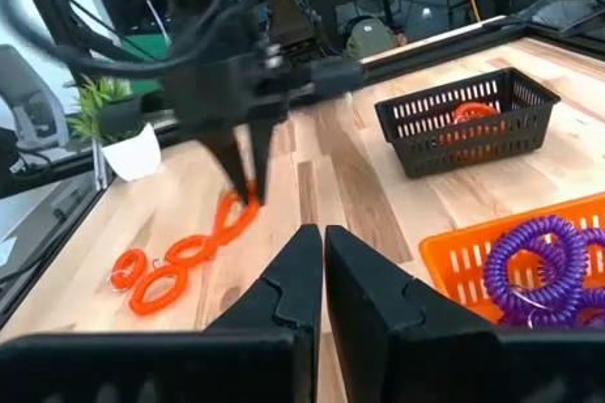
What sign is the black basket seen at <438, 145>'s horizontal offset from centre if leftward counts as positive, negative or positive? Answer: Negative.
Going by the picture, should the orange-red coiled keychain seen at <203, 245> be shifted right or left to make it less off-centre? Answer: Right.
Which side of the frame, left or right, is free of the orange-red coiled keychain? Answer: Right.
